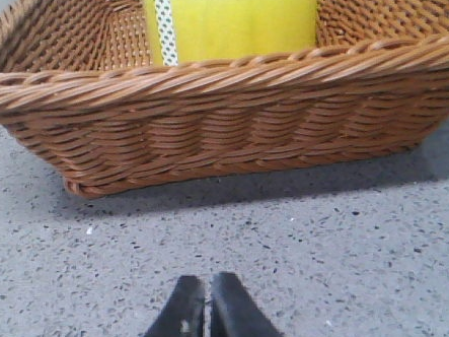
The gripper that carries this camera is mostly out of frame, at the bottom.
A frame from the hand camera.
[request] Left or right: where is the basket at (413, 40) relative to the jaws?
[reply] Right
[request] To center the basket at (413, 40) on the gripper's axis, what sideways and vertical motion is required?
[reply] Right by 0.078 metres, up by 0.059 metres
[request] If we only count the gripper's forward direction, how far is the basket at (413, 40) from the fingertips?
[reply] 0.092 metres
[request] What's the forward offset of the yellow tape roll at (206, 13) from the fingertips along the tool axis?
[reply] 0.193 metres
